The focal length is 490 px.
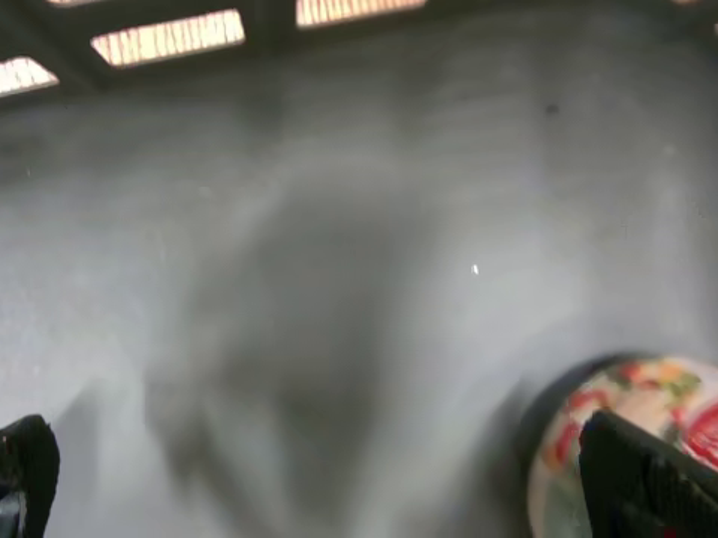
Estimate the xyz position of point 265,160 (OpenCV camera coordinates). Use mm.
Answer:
(-23, -27, 119)

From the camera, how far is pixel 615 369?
13.7 cm

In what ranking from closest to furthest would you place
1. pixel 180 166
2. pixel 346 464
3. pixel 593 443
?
pixel 593 443, pixel 180 166, pixel 346 464

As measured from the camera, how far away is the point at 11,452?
0.074 meters

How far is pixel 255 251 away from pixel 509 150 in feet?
0.236

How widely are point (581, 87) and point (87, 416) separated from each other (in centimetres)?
15.6

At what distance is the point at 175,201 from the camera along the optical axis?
0.382ft

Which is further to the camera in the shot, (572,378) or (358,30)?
(572,378)

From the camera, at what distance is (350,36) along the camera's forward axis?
4.61 inches

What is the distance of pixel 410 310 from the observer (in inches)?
5.24

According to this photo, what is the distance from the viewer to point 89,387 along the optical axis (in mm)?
122

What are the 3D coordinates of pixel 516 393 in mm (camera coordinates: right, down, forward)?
(45, 36, 142)

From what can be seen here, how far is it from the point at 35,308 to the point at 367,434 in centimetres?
9.3

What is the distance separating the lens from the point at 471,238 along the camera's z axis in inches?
5.24

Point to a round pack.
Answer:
[688,411]

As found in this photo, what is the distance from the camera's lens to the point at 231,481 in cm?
13.1

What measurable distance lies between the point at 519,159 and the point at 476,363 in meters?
0.057

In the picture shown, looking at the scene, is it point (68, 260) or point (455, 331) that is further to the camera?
point (455, 331)
